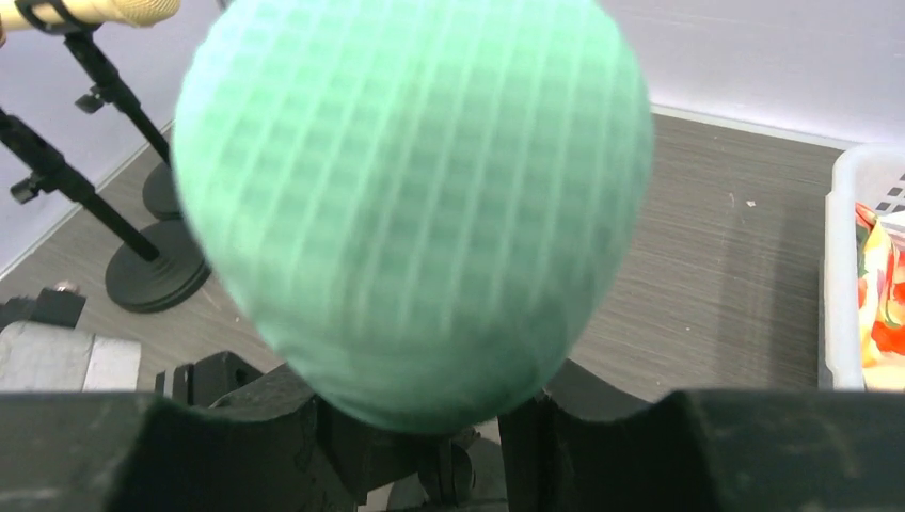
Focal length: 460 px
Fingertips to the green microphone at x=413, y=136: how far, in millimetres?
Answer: 100 mm.
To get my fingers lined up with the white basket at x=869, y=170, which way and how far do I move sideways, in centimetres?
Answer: Right: 32 cm.
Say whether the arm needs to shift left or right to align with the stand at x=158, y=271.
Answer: Left.
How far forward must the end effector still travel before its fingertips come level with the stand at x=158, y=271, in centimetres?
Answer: 21 cm.
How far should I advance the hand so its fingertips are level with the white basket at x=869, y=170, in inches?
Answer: 8 in.
